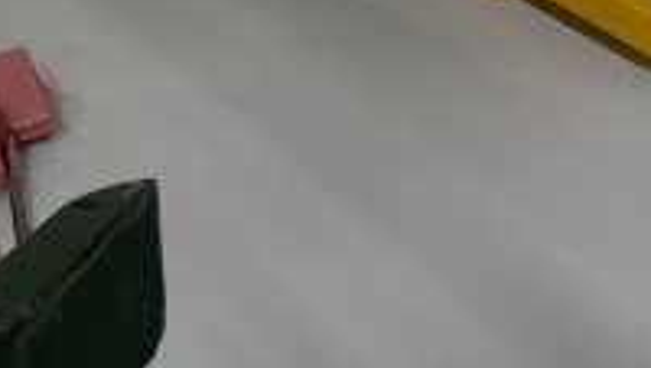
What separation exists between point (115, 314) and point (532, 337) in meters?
0.126

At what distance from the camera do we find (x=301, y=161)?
0.712 ft

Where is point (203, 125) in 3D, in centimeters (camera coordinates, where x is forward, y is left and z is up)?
(22.7, 3.8, 1.9)

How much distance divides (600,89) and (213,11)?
0.463 feet

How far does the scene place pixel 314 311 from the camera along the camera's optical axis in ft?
0.609

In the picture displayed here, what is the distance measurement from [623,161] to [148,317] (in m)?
0.171

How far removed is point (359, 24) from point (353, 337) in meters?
0.124

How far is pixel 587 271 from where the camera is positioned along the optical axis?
192mm

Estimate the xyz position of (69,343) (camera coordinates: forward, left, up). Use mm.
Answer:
(72, 25, -16)

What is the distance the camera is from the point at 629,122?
0.741 feet

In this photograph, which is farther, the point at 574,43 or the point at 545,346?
the point at 574,43

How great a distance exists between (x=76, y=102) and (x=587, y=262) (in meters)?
0.166

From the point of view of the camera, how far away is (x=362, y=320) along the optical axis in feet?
0.602

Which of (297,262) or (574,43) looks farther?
(574,43)

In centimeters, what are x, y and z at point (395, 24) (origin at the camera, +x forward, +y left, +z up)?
(25.7, -2.6, 5.9)

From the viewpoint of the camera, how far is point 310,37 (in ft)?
0.830

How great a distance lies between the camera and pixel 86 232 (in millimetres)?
81

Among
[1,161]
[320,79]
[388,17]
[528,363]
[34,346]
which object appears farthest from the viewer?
[388,17]

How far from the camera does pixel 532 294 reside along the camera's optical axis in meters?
0.187

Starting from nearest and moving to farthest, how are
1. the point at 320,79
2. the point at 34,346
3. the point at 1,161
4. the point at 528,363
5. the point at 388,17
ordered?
the point at 34,346, the point at 528,363, the point at 1,161, the point at 320,79, the point at 388,17

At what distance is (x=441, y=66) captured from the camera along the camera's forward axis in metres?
0.243

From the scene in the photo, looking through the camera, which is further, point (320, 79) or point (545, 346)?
point (320, 79)
